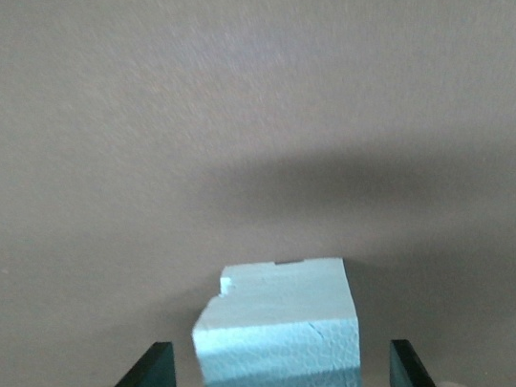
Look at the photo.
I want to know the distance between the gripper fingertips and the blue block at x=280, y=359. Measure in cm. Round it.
4
